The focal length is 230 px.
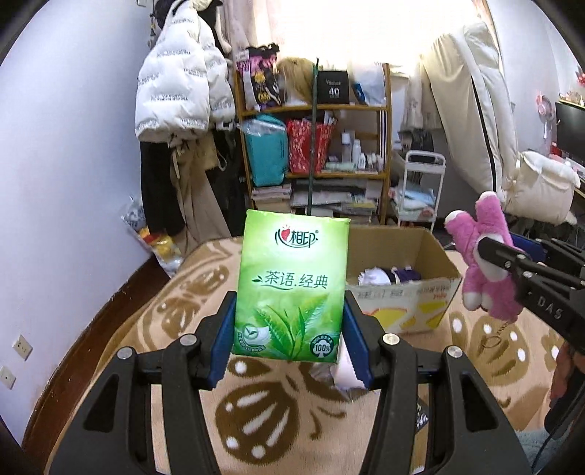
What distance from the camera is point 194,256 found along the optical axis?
557 mm

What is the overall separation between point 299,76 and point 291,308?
1033 mm

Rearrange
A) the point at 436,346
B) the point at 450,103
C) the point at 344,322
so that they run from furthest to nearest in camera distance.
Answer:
the point at 450,103
the point at 436,346
the point at 344,322

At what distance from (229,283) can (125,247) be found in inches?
35.54

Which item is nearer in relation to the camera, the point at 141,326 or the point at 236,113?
the point at 141,326

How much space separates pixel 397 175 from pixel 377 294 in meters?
0.92

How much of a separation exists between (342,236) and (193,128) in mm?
770

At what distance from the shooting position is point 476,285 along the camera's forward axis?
143mm

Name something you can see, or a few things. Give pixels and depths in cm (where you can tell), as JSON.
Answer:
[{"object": "bear", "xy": [483, 263]}, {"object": "open cardboard box", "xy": [431, 256], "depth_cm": 32.2}, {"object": "green tissue pack", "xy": [291, 285], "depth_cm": 10.0}]

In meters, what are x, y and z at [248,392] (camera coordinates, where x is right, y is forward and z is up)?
(-0.053, 0.239, -0.200)

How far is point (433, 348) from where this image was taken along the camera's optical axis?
262 mm

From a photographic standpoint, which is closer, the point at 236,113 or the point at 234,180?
the point at 236,113

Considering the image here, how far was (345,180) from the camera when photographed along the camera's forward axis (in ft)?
3.46

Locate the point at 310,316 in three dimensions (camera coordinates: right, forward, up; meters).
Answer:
(0.010, 0.098, -0.035)

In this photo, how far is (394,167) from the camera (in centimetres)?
95.8

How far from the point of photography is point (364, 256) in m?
0.38

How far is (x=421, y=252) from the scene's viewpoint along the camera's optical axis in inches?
14.03

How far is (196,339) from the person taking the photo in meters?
0.07
